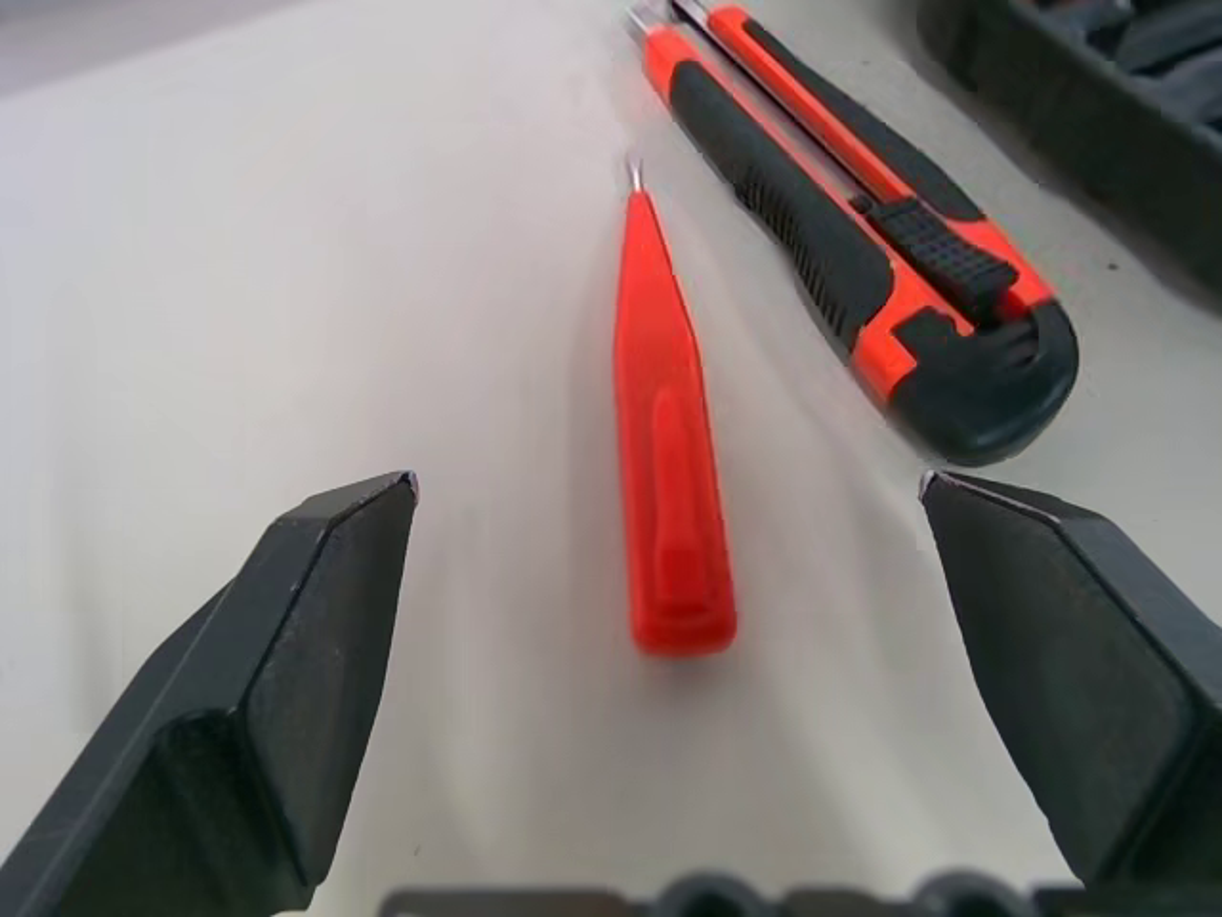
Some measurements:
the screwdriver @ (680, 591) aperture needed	0.6 inches.
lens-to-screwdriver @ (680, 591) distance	4.5 inches.
